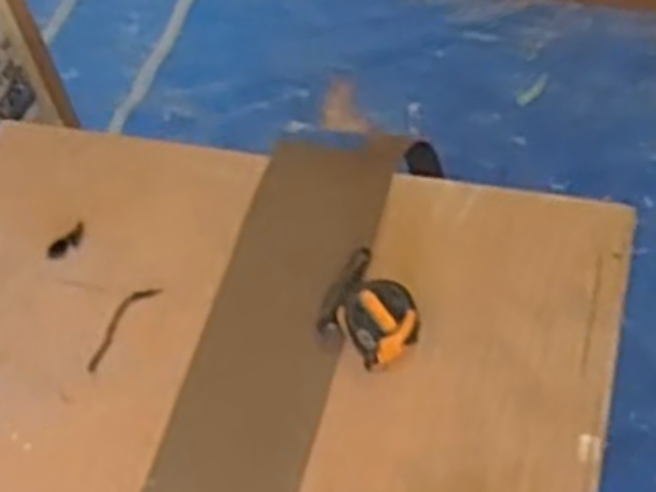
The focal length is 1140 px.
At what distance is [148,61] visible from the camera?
2052 mm

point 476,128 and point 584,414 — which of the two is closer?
point 584,414

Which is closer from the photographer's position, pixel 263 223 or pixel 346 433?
pixel 346 433

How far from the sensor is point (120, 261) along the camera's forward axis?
1002mm

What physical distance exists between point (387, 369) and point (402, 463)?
0.08 m

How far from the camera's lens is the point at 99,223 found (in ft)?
3.37

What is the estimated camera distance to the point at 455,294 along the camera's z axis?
37.10 inches

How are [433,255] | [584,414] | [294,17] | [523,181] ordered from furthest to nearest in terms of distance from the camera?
1. [294,17]
2. [523,181]
3. [433,255]
4. [584,414]

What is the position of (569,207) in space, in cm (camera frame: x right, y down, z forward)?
(21.0, -3.4, 98.0)

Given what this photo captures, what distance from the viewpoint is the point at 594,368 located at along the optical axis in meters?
0.90

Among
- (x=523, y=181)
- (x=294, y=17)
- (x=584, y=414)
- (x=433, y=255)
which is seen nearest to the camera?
(x=584, y=414)

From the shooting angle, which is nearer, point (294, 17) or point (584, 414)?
point (584, 414)

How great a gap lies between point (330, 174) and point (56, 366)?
281 mm

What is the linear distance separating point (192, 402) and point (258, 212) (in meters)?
0.18

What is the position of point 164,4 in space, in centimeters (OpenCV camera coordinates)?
(-29.9, -44.5, 213.7)

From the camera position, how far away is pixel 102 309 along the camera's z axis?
0.98 metres

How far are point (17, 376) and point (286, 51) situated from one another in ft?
3.84

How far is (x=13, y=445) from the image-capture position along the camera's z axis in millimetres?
914

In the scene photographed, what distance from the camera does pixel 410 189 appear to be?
1005mm

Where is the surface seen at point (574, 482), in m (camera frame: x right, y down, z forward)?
(0.184, 0.177, 0.837)

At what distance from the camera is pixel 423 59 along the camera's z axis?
6.518ft

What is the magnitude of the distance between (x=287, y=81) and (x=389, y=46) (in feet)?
0.62

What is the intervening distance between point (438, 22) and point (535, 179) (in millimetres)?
398
